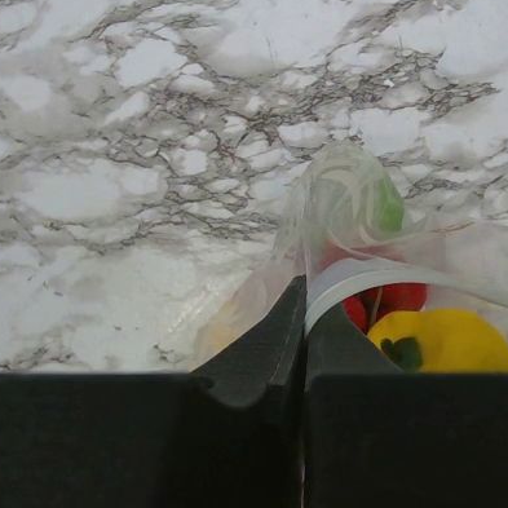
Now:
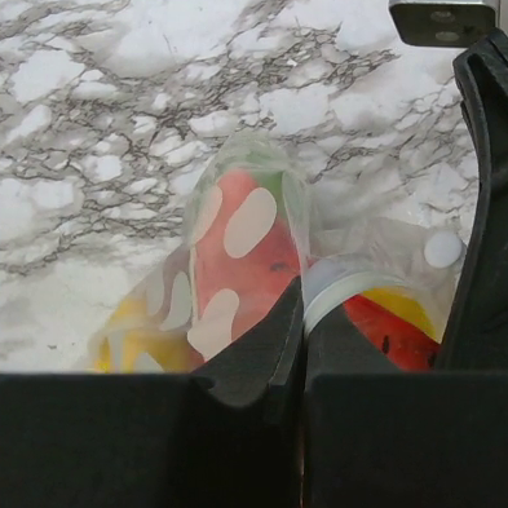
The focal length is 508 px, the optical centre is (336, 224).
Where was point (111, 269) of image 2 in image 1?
[182, 262]
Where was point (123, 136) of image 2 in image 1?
[213, 133]
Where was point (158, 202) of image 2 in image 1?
[236, 204]
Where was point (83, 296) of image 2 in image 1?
[152, 284]
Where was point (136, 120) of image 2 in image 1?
[227, 120]
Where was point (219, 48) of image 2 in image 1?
[318, 58]
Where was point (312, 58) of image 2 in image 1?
[409, 81]
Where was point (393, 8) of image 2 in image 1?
moved
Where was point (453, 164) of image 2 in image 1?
out of view
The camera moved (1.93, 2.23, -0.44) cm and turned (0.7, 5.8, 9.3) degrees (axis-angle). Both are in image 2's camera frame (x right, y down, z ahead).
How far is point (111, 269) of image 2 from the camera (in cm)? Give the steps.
In image 1: (182, 262)
Lens distortion: small
Corrected for the turn = (182, 262) rotated by (-0.7, -5.8, -9.3) degrees = (133, 299)
Disparity in y = 299 - 269 = 30 px
Pixels from centre = 299 - 224 = 75 px
Depth = (focal length * move down - pixels from centre * move ahead) / disparity = (508 * 2.23 - 75 * (-0.44)) / 30 = (1132.84 - (-33)) / 30 = 1165.84 / 30 = 38.9 cm
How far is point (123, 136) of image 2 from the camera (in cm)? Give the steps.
In image 1: (213, 133)
Lens distortion: small
Corrected for the turn = (213, 133) rotated by (-0.7, -5.8, -9.3) degrees = (144, 163)
Disparity in y = 163 - 136 = 27 px
Pixels from centre = 163 - 224 = -61 px
Depth = (focal length * move down - pixels from centre * move ahead) / disparity = (508 * 2.23 - (-61) * (-0.44)) / 27 = (1132.84 - 26.84) / 27 = 1106 / 27 = 41.0 cm
